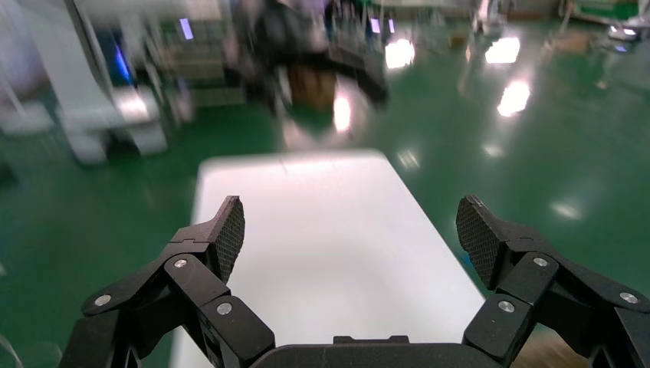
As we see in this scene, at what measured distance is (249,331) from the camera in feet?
0.246

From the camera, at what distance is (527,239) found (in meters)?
0.110

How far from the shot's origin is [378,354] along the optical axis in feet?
0.213

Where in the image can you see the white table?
(322, 229)

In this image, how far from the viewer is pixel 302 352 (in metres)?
0.067

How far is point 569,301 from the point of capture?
9.1 centimetres
